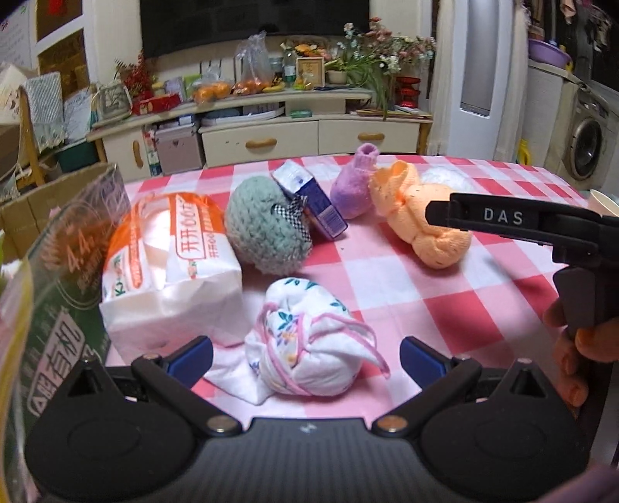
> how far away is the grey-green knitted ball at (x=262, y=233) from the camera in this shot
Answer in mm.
196 mm.
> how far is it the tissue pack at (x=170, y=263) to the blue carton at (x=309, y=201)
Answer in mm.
128 mm.
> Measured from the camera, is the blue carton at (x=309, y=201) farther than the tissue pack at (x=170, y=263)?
Yes.
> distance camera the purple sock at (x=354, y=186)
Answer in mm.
275 mm.
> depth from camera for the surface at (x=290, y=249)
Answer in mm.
206 mm.
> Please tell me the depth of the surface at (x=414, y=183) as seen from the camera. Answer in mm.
241 mm.
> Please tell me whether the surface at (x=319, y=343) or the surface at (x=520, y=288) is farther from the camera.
The surface at (x=520, y=288).
